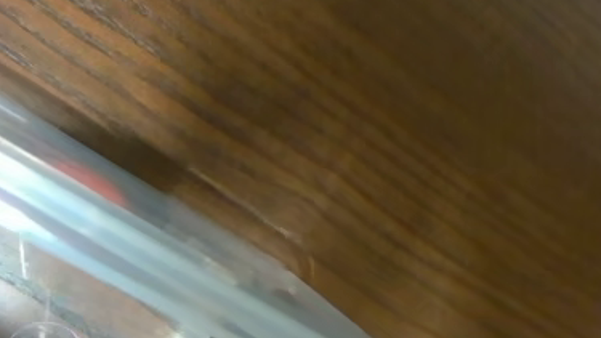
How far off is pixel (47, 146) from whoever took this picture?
roughly 12.6 centimetres
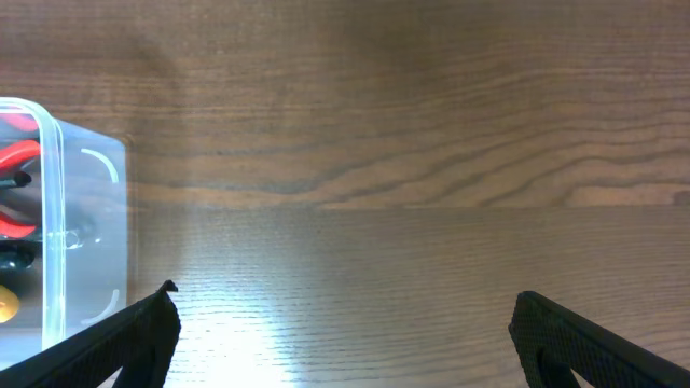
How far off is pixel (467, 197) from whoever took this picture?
roughly 30.6 centimetres
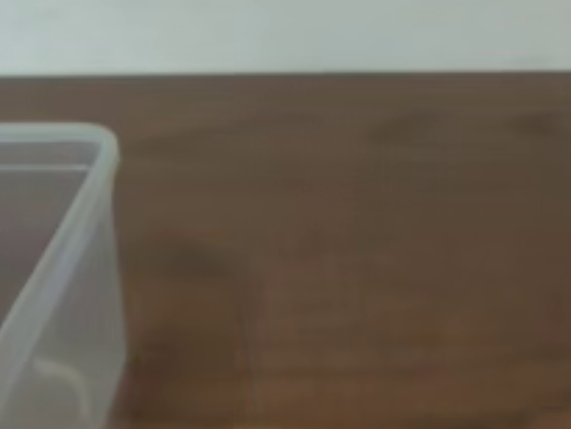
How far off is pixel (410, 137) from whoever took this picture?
roughly 53.5 centimetres
